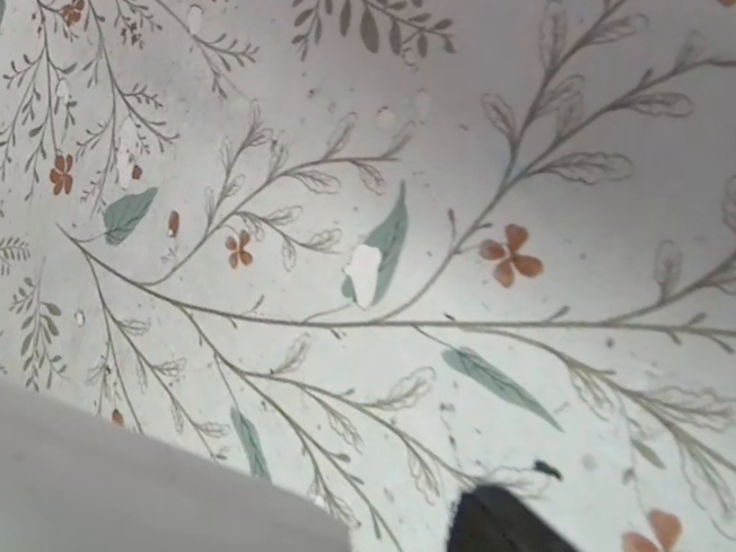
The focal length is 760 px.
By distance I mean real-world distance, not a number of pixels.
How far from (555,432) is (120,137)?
0.597ft

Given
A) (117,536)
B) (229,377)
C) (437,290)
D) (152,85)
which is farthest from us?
(152,85)

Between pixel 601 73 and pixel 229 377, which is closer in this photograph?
pixel 601 73

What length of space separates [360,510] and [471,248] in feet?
0.238

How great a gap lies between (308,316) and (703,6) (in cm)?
12.4

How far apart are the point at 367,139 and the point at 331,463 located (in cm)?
8.7

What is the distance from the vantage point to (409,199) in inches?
9.08

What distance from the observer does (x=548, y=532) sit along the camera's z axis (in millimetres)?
101

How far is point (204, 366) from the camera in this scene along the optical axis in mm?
265

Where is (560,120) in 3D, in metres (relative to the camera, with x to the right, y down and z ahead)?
(0.045, -0.038, 0.212)

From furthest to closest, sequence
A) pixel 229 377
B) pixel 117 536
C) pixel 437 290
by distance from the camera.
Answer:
pixel 229 377, pixel 437 290, pixel 117 536

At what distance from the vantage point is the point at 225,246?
0.265m

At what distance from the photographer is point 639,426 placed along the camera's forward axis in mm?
201

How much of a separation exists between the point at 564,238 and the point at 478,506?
0.113m

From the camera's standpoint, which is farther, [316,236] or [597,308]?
[316,236]

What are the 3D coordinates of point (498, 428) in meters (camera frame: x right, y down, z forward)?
(0.027, 0.032, 0.216)

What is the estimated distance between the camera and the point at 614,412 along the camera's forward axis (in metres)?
0.203

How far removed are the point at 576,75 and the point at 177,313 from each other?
14.5 centimetres

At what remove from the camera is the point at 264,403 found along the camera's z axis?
0.251m

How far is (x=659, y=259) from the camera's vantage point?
0.201m

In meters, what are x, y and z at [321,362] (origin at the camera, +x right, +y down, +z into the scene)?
(-0.016, 0.023, 0.242)

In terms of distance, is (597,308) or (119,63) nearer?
(597,308)

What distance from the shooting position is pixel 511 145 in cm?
21.8
